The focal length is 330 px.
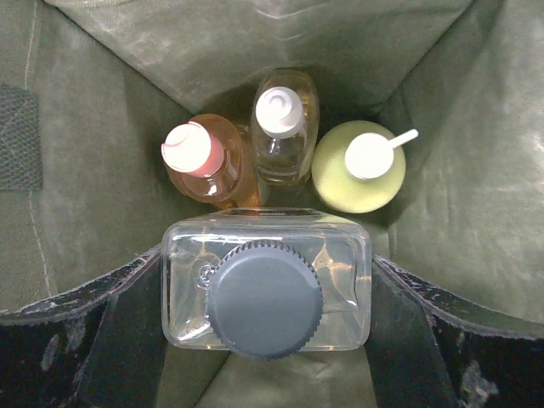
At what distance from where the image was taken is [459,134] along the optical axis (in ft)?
0.65

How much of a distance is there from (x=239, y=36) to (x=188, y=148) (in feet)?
0.22

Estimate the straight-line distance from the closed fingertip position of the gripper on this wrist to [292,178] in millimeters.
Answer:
114

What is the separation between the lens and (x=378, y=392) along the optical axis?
108 mm

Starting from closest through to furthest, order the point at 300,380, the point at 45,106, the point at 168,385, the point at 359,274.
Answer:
the point at 359,274 → the point at 45,106 → the point at 168,385 → the point at 300,380

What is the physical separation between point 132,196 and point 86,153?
42 millimetres

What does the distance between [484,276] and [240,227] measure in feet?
0.55

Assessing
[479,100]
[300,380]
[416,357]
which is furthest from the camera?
[300,380]

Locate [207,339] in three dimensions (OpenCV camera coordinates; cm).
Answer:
(-2.1, 4.4, 11.0)

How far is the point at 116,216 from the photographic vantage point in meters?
0.18

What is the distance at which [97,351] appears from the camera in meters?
0.07

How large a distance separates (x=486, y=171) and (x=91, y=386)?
19.4 centimetres

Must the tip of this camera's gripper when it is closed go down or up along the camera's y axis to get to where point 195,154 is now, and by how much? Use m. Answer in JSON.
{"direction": "up", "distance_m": 0.049}

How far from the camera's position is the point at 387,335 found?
101 millimetres

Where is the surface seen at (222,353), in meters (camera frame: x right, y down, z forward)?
(-0.043, 0.131, 0.296)

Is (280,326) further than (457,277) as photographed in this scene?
No

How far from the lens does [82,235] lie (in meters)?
0.15

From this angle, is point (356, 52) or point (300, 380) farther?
point (300, 380)

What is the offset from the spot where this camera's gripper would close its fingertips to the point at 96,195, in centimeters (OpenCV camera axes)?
(-8.7, -2.4, 1.3)

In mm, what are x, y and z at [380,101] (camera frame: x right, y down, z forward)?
(98, -94, 297)

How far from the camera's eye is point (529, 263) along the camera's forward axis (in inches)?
6.30

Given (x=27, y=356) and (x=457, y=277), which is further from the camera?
(x=457, y=277)

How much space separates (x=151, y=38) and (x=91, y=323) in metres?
0.14

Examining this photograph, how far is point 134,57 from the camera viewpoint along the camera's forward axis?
17.4 cm

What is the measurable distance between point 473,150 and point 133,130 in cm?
19.7

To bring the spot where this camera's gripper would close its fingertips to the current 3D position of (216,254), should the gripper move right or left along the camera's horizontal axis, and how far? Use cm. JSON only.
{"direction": "left", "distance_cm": 1.9}

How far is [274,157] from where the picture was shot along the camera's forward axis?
0.24m
